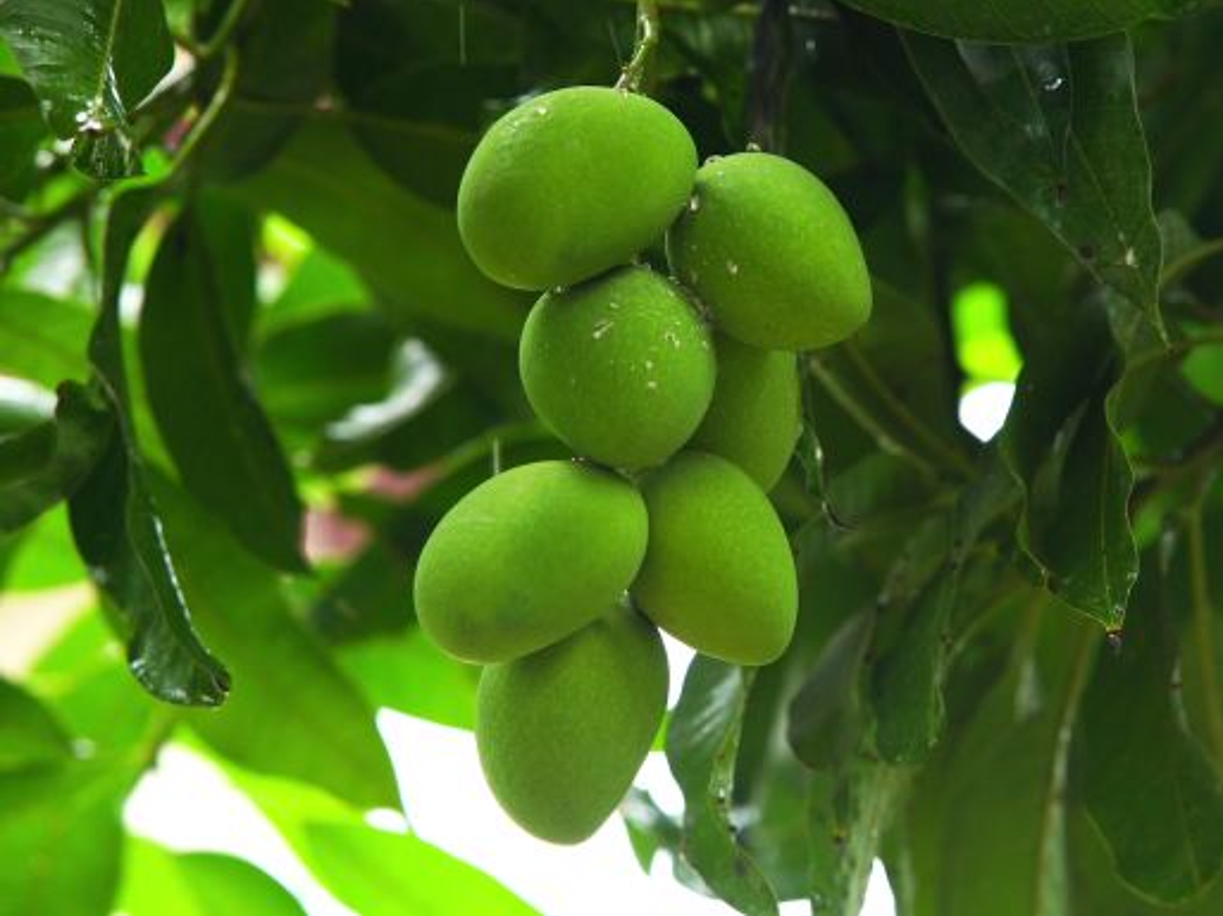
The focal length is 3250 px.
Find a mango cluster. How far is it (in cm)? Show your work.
Position in the image: (630, 437)
Edge pixels: (559, 838), (680, 122)
Size in pixels = sqrt((680 - 559)^2 + (838 - 122)^2) = 726 px
Real size: about 26.4 cm
Depth = focal length * real size / size in pixels = 3250 * 26.4 / 726 = 118.2 cm
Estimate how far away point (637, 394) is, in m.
1.16
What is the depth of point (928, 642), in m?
1.43
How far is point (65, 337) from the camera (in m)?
1.76
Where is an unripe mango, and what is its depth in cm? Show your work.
Position in the image: (573, 726)
Edge pixels: (513, 819), (637, 616)
Size in pixels = sqrt((637 - 513)^2 + (819 - 616)^2) = 238 px
Real size: about 8.7 cm
Depth = focal length * real size / size in pixels = 3250 * 8.7 / 238 = 118.8 cm
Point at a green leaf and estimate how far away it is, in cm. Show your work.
Position in the image: (132, 511)
Edge pixels: (113, 206), (160, 697)
Size in pixels = sqrt((160 - 113)^2 + (697 - 206)^2) = 493 px
Real size: about 21.3 cm
Depth = focal length * real size / size in pixels = 3250 * 21.3 / 493 = 140.4 cm
